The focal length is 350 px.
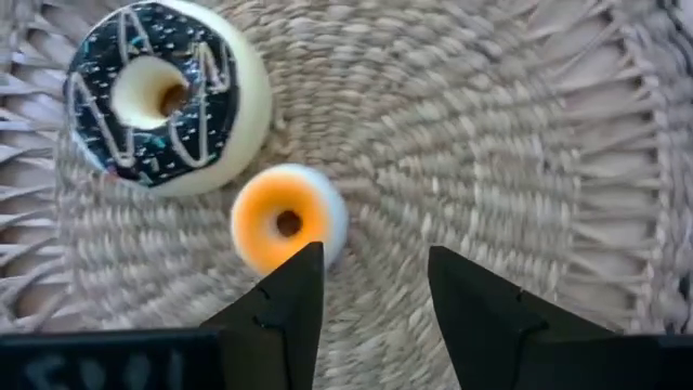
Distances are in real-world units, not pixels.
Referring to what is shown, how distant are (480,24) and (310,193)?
11.3cm

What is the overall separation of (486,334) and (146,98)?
0.505ft

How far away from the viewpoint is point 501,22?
163 millimetres

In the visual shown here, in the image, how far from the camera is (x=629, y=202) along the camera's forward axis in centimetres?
16.4

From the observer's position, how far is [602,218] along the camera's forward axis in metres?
0.17

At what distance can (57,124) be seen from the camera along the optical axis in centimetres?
17.6

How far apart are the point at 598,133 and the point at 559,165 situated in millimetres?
23

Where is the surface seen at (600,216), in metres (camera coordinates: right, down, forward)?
(0.119, 0.008, 0.165)

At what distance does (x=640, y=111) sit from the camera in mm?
162

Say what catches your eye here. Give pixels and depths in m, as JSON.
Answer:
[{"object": "dark brown donut", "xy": [162, 95], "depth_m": 0.151}, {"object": "tiny orange donut", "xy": [284, 220], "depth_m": 0.153}]

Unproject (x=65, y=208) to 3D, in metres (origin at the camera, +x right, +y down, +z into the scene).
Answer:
(-0.147, 0.005, 0.179)

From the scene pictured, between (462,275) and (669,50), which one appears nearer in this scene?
(462,275)

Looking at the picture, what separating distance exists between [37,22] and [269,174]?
5.84 inches

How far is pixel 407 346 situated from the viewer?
0.569 feet

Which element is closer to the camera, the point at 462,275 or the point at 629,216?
the point at 462,275

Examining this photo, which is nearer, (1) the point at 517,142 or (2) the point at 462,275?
(2) the point at 462,275

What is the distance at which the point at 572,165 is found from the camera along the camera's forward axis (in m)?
0.17

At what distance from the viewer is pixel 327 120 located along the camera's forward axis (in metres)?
0.17
